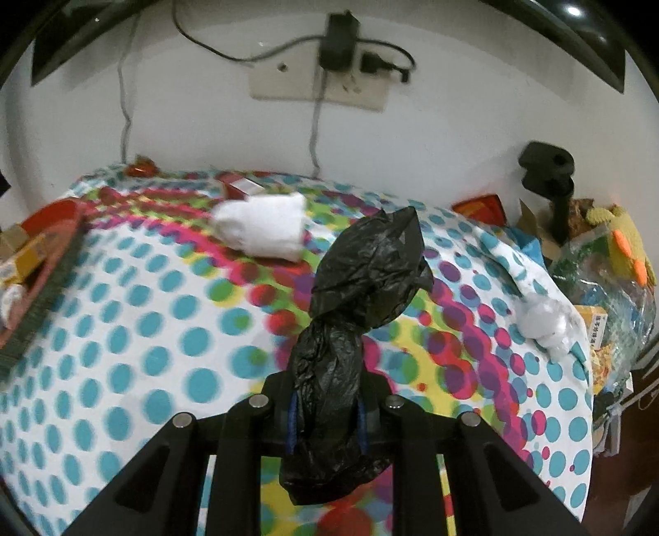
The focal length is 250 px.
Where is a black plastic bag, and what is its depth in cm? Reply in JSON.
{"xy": [363, 280], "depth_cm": 8.5}
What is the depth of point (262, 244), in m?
0.204
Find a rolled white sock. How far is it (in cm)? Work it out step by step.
Position in the image: (264, 226)
Opposite edges: (255, 257), (263, 194)
Span in the image = sqrt((263 - 255)**2 + (257 - 194)**2) = 64 px
Physical span ~ 5.5 cm
Depth = focal length * physical span / span in the image = 250 * 5.5 / 64 = 21.5 cm
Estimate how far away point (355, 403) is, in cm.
8.0
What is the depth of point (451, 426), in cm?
6.5
